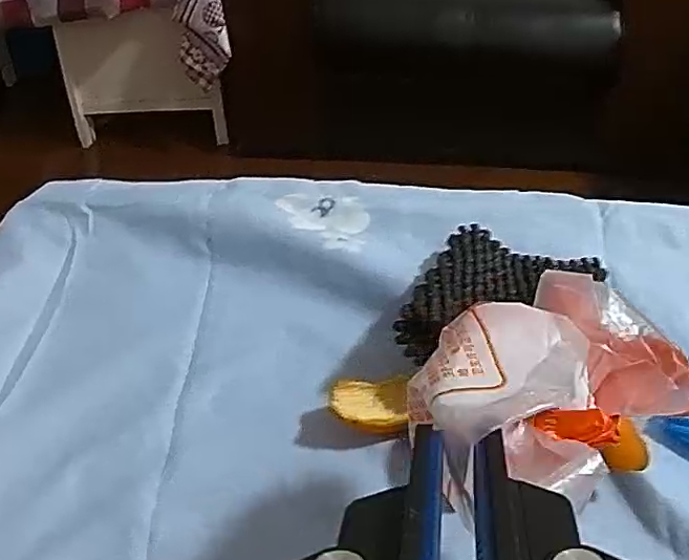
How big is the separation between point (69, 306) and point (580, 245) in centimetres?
26.9

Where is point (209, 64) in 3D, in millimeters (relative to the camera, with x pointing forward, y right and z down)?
(1155, -264, -400)

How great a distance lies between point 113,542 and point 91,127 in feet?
4.529

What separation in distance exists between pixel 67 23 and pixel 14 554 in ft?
4.143

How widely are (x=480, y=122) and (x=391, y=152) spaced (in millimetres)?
187

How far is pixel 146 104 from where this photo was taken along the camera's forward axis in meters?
1.349

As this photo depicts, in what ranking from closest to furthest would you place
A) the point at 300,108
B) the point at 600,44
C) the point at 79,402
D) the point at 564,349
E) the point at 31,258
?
the point at 564,349 → the point at 79,402 → the point at 31,258 → the point at 600,44 → the point at 300,108

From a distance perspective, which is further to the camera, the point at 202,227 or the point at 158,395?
the point at 202,227

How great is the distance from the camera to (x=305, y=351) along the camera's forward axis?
11.44 inches

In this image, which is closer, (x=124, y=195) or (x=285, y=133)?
(x=124, y=195)

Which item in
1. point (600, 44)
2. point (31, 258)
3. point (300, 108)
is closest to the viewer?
point (31, 258)

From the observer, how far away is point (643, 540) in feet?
0.686

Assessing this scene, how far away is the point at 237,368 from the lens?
0.940ft

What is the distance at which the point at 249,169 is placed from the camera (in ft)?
4.289

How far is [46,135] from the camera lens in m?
1.502

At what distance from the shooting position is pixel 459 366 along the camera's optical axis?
14.1 centimetres

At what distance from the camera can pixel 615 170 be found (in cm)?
118.0

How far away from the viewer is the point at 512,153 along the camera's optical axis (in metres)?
1.203

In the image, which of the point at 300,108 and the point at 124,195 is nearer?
the point at 124,195

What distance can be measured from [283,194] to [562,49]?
2.811ft

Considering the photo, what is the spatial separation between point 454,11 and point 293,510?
0.993 m

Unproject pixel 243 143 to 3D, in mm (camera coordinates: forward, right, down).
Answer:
(1303, -212, -278)

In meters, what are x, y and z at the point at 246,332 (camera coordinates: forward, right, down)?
(0.302, -0.046, 0.025)
